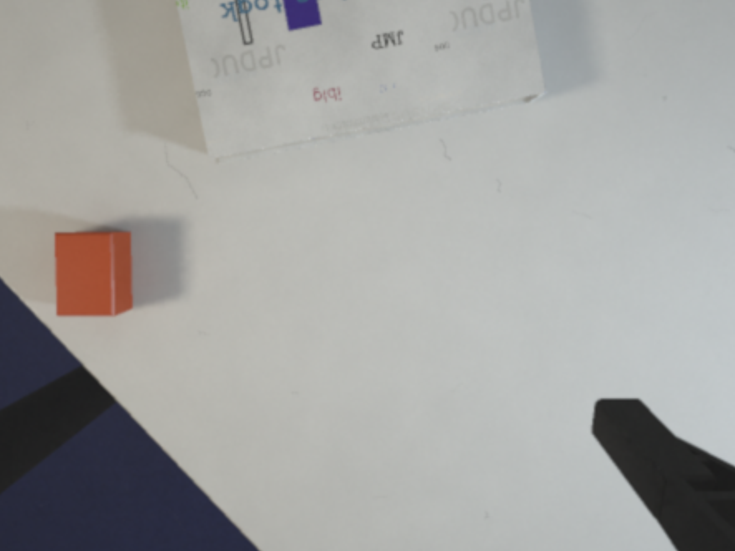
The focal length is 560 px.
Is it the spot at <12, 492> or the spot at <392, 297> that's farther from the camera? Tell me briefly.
The spot at <12, 492>.

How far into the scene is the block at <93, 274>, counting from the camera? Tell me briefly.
0.259 m.

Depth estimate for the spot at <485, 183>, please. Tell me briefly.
Its depth is about 0.287 m.

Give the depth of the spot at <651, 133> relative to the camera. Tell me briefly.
Looks like 0.289 m.

